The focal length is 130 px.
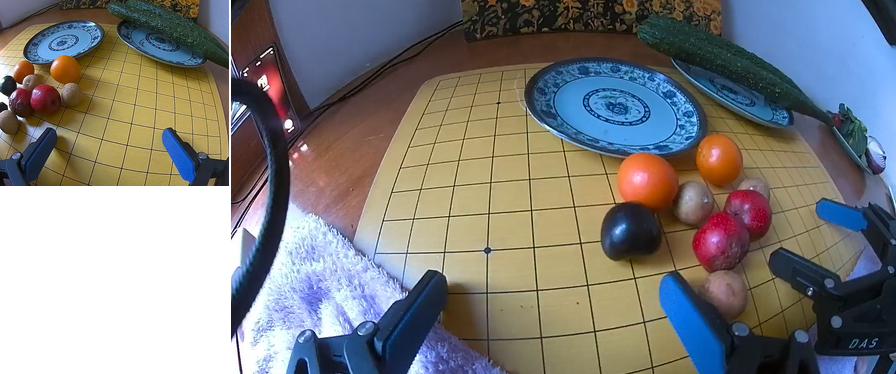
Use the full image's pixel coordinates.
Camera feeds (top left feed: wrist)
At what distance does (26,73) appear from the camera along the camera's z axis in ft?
0.43

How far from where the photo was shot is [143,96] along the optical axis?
142mm

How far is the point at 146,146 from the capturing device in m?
0.11

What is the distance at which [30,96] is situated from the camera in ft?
0.36

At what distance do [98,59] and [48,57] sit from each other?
8.0 cm

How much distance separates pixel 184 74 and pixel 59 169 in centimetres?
19.8

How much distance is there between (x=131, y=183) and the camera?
0.09 metres

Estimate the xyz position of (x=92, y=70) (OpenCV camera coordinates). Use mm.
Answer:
(-29, -30, 163)

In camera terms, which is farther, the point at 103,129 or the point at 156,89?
the point at 156,89

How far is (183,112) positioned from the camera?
5.14 inches

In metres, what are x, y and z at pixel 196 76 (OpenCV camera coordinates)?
(0.132, -0.026, 0.169)

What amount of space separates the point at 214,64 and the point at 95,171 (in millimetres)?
279

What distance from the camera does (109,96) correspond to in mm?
140

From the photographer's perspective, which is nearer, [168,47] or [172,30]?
[172,30]

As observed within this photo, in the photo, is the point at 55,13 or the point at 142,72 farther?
the point at 55,13

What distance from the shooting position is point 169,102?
139 mm

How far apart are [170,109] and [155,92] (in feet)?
0.09
